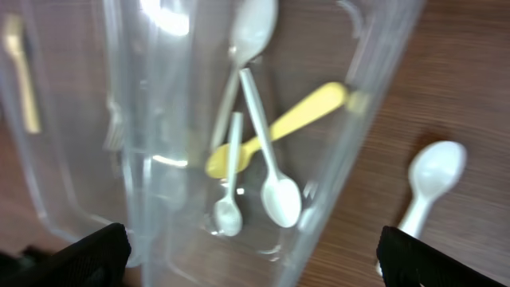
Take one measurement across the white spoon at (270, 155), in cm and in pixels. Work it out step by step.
Real size: about 17.1 cm
Opposite edges: (249, 69), (288, 226)
Size in the image = sqrt((288 - 249)^2 + (226 - 69)^2) = 162 px
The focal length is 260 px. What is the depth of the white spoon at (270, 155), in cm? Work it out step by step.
Distance from the camera = focal length * real size / size in the image = 260 * 17.1 / 162 = 27.4 cm
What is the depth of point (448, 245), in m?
0.242
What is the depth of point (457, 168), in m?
0.207
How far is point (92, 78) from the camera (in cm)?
31.1
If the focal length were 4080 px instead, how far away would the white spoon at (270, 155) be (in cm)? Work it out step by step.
Distance from the camera = focal length * real size / size in the image = 4080 * 17.1 / 162 = 430.7 cm
